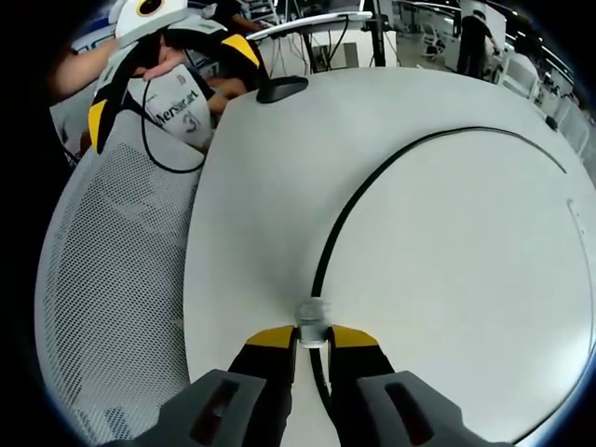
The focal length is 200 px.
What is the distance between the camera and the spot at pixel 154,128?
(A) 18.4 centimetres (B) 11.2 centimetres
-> A
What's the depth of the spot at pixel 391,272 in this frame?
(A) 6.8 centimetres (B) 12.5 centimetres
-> B
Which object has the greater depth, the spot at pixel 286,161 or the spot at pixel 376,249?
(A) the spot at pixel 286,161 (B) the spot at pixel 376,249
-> A
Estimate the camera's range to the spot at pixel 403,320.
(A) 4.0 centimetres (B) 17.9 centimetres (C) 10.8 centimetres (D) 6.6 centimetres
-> C
